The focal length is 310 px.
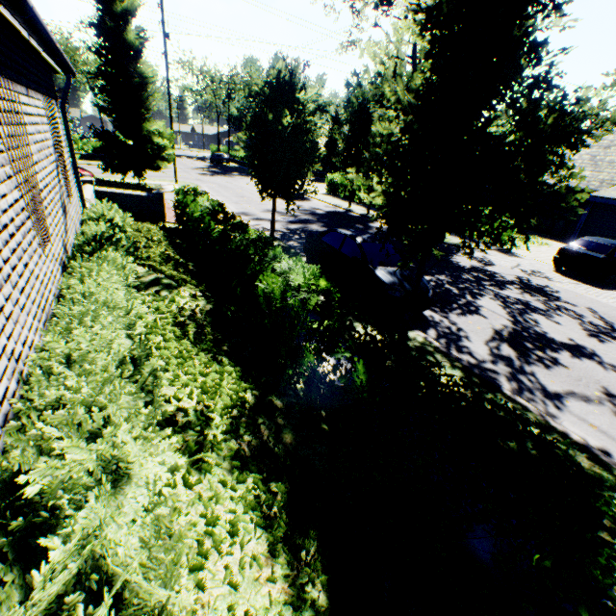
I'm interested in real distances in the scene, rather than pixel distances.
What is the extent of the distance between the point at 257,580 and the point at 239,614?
260 millimetres

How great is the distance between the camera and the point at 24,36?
13.3 feet

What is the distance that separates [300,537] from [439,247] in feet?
51.7

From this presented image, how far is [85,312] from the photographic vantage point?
315 cm

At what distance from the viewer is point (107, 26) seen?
55.1 ft

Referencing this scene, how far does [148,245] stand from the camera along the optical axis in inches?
342

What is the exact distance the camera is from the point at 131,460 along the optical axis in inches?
84.0

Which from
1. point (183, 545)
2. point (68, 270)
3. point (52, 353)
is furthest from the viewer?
point (68, 270)

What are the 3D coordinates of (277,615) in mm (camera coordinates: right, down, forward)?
(-232, 2358, 2361)

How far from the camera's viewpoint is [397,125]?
19.1 feet

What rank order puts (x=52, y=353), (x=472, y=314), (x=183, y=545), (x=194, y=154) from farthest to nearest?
(x=194, y=154) → (x=472, y=314) → (x=52, y=353) → (x=183, y=545)

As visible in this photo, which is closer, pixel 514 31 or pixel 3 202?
pixel 3 202

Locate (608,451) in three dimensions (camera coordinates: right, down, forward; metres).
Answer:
(4.95, 2.37, 5.07)

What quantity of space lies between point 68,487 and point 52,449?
14.8 inches

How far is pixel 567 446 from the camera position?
268 cm

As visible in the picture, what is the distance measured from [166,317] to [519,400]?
6671mm

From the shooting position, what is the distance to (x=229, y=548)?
8.50 ft

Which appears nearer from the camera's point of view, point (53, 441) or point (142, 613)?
point (142, 613)

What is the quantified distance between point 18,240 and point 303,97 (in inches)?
414

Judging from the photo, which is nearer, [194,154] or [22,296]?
[22,296]

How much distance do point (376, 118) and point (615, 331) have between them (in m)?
9.57

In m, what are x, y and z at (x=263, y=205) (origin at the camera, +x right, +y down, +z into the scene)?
(-3.12, -7.16, 21.50)

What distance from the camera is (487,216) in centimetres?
571
